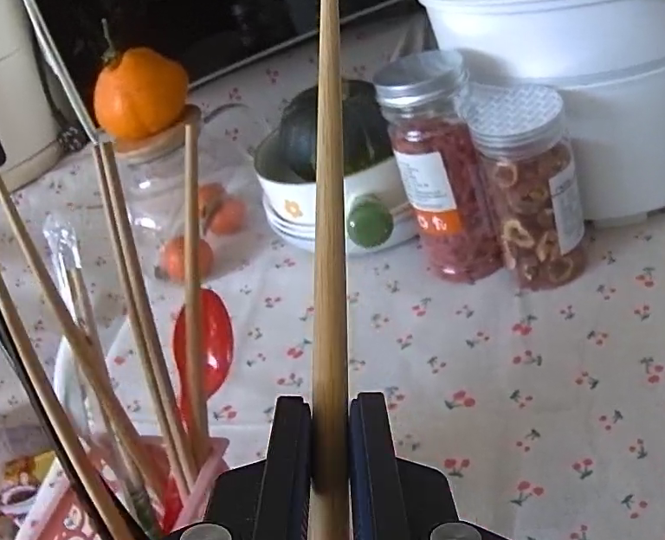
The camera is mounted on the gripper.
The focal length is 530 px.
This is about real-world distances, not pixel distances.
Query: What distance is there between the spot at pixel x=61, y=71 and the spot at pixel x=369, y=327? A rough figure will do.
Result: Around 382 millimetres
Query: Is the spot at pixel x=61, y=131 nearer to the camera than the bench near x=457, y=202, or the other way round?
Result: I'd need a view that shows the bench, and this one doesn't.
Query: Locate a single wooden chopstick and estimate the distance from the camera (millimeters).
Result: x=329, y=221, 159 millimetres
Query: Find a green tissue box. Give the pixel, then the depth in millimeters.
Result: I can't spot any green tissue box.
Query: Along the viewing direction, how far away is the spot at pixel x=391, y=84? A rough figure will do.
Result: Around 369 millimetres
